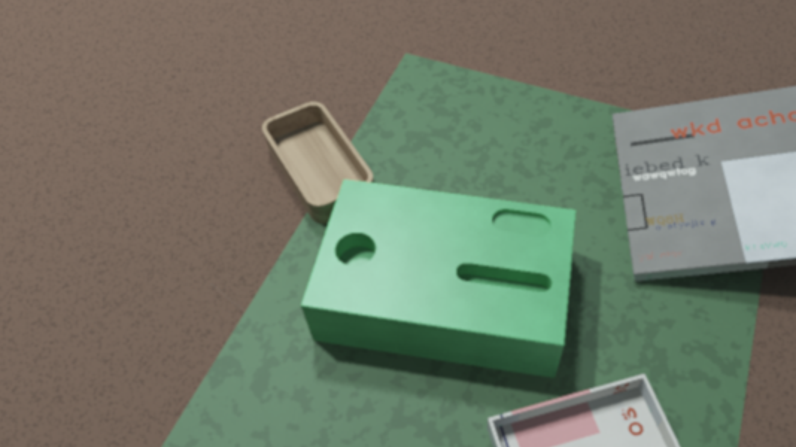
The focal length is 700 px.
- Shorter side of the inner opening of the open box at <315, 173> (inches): 1.6
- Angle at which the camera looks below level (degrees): 53
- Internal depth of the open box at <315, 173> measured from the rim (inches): 0.7
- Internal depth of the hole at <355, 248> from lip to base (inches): 0.6
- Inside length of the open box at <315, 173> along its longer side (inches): 3.3
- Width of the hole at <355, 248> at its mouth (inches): 0.9
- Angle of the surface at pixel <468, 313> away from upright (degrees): 90
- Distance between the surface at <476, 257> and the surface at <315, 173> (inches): 5.8
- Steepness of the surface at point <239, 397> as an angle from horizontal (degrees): 0
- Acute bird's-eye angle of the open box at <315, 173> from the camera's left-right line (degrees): 61
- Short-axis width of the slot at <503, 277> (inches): 0.5
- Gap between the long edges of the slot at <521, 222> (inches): 0.7
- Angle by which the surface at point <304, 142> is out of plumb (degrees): 90
